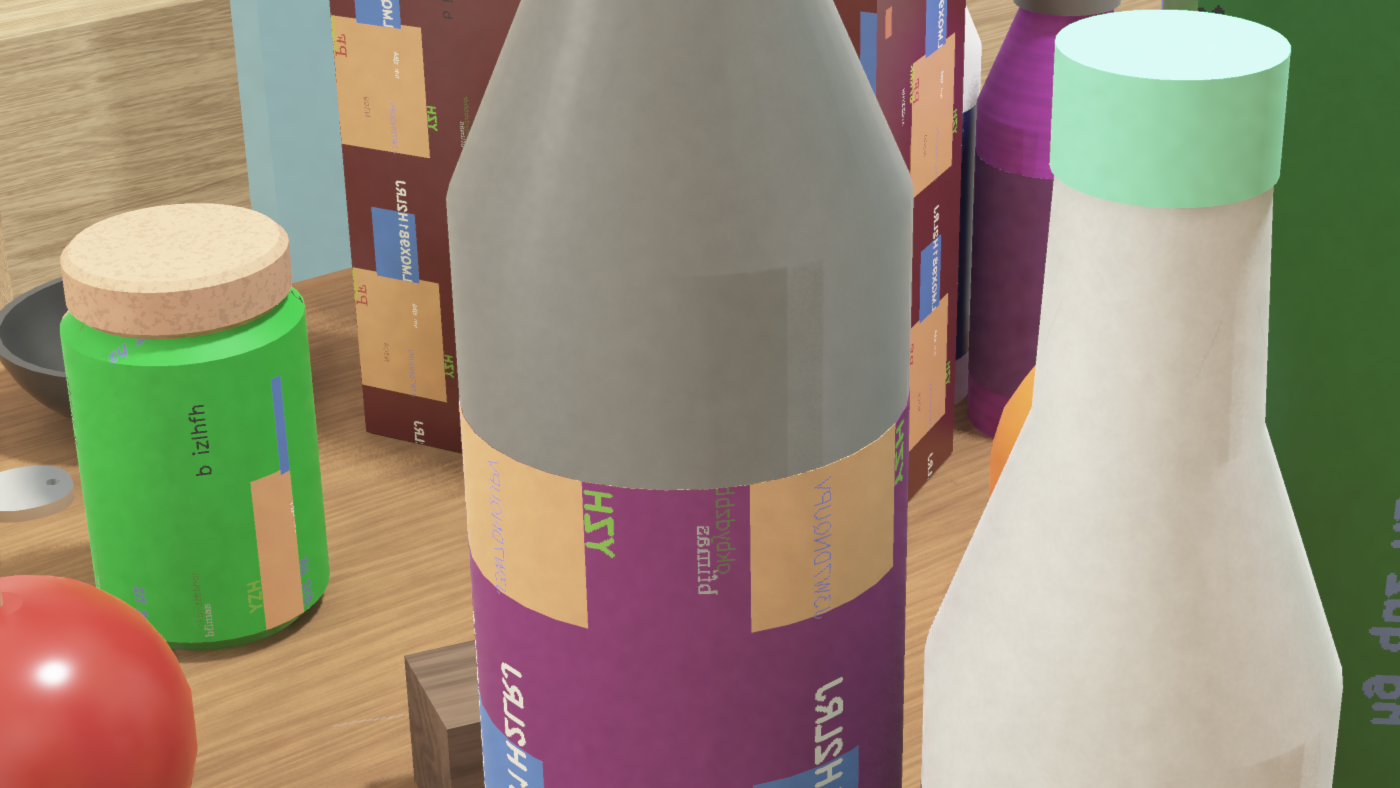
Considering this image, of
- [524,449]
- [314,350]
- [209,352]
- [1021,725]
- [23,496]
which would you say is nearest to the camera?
[1021,725]

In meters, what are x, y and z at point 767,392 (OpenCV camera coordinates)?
(0.010, 0.000, 0.380)

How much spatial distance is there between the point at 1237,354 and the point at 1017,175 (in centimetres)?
37.2

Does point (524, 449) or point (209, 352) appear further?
point (209, 352)

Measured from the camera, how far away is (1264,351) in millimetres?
331

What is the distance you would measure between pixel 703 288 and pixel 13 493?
0.390 metres

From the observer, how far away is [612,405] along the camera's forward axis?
380 millimetres

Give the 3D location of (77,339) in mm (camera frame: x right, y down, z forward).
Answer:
(-151, -13, 601)

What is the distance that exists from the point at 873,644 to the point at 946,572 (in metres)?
0.249

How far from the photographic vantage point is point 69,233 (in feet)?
8.039

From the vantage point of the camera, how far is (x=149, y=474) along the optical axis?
0.603 m

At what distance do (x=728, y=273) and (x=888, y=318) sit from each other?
0.116 ft

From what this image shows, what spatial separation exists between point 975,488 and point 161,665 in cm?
26.5

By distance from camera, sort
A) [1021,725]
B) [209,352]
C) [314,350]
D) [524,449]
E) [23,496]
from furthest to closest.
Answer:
[314,350], [23,496], [209,352], [524,449], [1021,725]

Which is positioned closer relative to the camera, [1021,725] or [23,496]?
[1021,725]

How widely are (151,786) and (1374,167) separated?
0.283 m

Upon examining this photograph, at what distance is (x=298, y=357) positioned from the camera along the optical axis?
0.614 metres

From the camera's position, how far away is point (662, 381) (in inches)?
14.81

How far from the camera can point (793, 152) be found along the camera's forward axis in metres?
0.373

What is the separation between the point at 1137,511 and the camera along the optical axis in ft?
1.081

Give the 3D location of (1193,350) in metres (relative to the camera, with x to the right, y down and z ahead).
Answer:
(0.064, -0.006, 0.322)

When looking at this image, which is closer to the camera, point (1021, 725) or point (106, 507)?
point (1021, 725)

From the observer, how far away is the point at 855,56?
1.283ft
